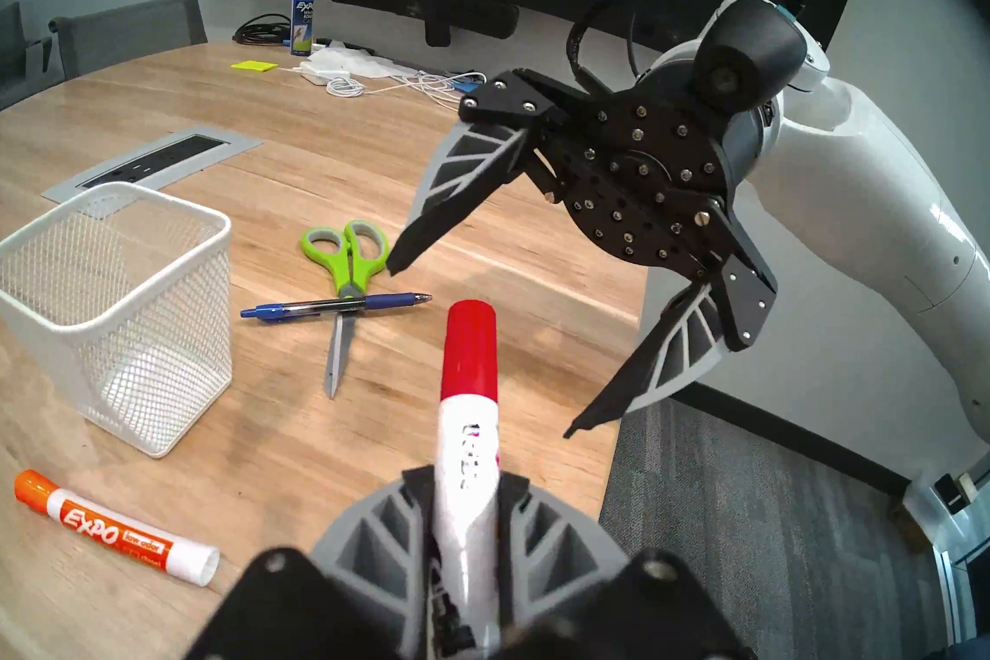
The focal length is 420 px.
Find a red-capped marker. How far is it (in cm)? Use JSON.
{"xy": [468, 422], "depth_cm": 11.3}
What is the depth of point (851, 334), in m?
1.11
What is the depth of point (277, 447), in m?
0.24
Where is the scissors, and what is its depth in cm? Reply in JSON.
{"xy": [346, 277], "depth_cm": 34.3}
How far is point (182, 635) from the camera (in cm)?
16.1
